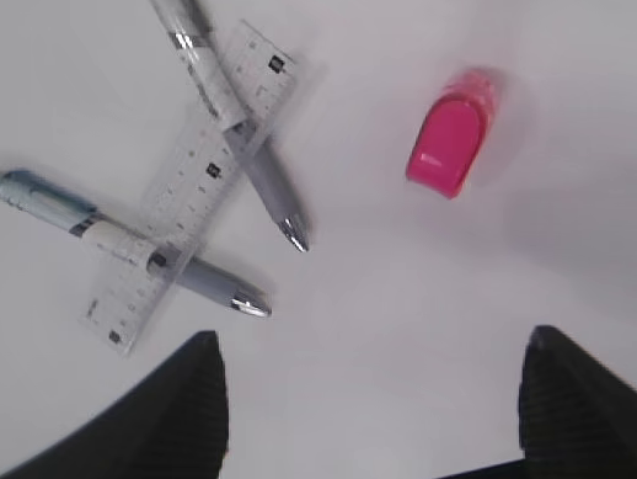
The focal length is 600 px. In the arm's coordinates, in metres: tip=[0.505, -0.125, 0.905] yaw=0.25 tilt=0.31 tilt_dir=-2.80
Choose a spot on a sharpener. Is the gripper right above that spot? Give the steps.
Sharpener: pixel (449, 148)
Spot straight below the gripper: (443, 192)
Gap right in the picture ≈ 0.001 m
Gap up in the picture ≈ 0.015 m
Picture right, in the arm's axes = (cos(yaw), sin(yaw)) = (cos(0.25), sin(0.25)) = (0.969, 0.247)
Picture up, in the arm's axes = (-sin(yaw), cos(yaw)) = (-0.247, 0.969)
Move = gap right × picture right + gap up × picture up = 0.001 × (0.969, 0.247) + 0.015 × (-0.247, 0.969) = (-0.003, 0.015) m
Goal = tip + move = (0.505, -0.125) + (-0.003, 0.015) = (0.502, -0.110) m
Length of the move = √((-0.003)² + 0.015²) = 0.015 m
Lined up (within 0.02 m)? 0.015 < 0.02, so yes
